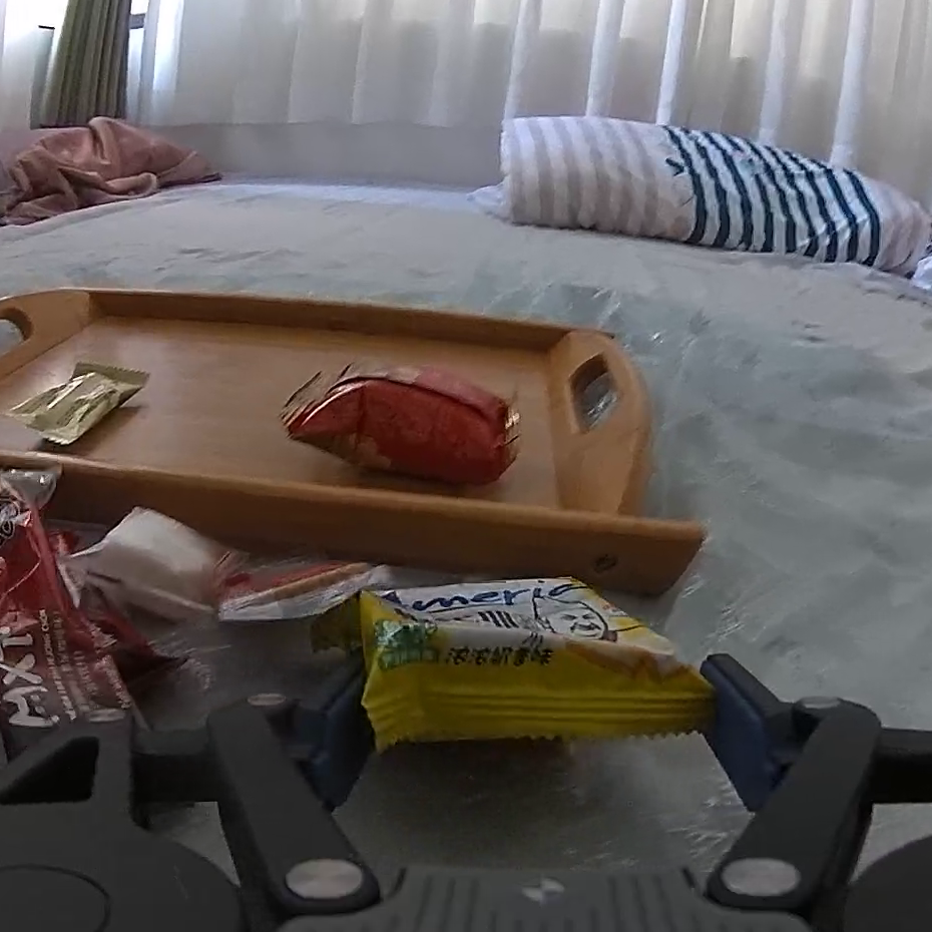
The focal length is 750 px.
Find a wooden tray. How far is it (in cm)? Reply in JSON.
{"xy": [200, 449], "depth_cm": 28.5}
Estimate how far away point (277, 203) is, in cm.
111.1
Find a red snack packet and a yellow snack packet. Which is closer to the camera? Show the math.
Red snack packet: pixel (423, 422), depth ≈ 26.4 cm
Yellow snack packet: pixel (517, 657), depth ≈ 12.1 cm
Depths: 12.1 < 26.4
Closer: yellow snack packet
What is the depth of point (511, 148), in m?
1.234
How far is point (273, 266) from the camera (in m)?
0.625
